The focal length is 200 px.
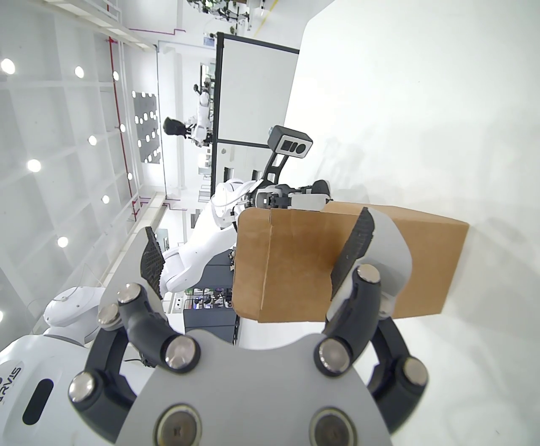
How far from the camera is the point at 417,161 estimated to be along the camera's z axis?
0.190m

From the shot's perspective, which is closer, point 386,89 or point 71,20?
point 386,89

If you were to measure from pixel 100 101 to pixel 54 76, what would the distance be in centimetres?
154.7

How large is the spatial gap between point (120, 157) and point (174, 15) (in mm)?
4330

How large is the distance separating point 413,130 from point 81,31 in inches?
292.39

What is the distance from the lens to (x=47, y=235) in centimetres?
417.6

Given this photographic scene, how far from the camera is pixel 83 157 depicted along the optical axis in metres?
5.086

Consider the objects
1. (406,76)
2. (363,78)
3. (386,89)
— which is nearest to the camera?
(406,76)

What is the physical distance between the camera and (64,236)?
4.568m

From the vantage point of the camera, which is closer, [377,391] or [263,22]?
[377,391]

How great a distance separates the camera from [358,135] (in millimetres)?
278

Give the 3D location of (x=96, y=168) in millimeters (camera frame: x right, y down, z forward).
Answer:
(-4514, -1366, 5498)

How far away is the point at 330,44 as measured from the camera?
35.4cm

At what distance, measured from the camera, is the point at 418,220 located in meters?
0.134

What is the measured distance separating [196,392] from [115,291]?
54mm

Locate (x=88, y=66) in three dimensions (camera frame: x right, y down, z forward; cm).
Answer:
(-428.4, -381.1, 475.0)

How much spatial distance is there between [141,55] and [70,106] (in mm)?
2584

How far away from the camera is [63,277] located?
4526 millimetres

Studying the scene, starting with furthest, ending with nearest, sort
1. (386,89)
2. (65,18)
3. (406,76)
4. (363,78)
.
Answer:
(65,18), (363,78), (386,89), (406,76)

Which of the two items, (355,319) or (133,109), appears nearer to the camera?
(355,319)

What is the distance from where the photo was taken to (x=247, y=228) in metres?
0.116

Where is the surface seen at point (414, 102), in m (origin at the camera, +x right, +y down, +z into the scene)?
(0.160, -0.118, 0.193)

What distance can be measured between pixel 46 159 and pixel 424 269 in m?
6.301
